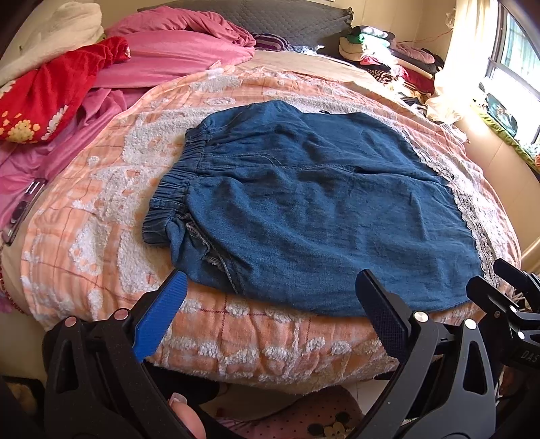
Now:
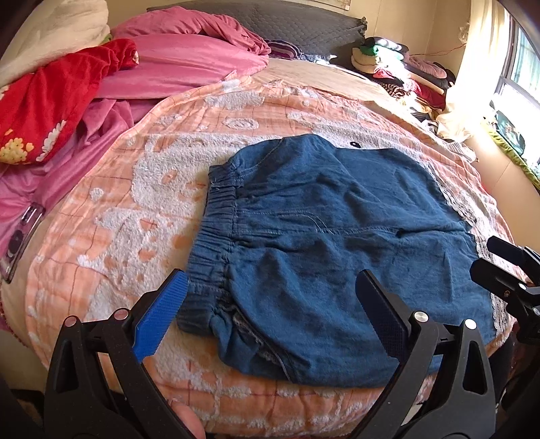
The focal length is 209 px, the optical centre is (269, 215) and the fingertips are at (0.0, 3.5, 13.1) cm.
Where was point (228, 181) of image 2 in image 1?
[200, 137]
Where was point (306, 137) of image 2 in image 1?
[271, 102]
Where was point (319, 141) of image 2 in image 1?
[283, 105]
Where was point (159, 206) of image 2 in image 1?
[144, 161]
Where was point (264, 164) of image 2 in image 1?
[232, 124]
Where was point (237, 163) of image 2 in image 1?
[207, 123]
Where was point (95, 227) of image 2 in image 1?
[90, 180]
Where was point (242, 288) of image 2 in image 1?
[197, 201]
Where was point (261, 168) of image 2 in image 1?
[229, 126]
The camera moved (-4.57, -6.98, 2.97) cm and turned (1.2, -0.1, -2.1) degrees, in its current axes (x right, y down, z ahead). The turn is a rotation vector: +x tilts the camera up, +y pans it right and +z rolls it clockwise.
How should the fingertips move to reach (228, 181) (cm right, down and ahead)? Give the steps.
Same point in image 1: (200, 137)
Lens distortion: too large to triangulate
Estimated depth ≈ 24.6 cm
Right of the camera = (x - centre x) · depth / focal length = (228 - 269) · 24.6 / 209 = -4.8 cm
Down from the camera = (y - centre y) · depth / focal length = (181 - 215) · 24.6 / 209 = -4.0 cm
From the fingertips = (right, down, depth) - fingertips = (-4.8, -4.0, 24.6) - (0.0, 3.5, 13.1) = (-4.8, -7.5, 11.5) cm
Between the fingers? no
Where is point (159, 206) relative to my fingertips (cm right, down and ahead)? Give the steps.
Same point in image 1: (144, 161)
Lens distortion: too large to triangulate
Estimated depth ≈ 23.3 cm
Right of the camera ≈ -13.6 cm
Down from the camera ≈ -1.1 cm
From the fingertips = (right, down, depth) - fingertips = (-13.6, -1.1, 23.3) - (0.0, 3.5, 13.1) = (-13.6, -4.6, 10.2) cm
Between the fingers? no
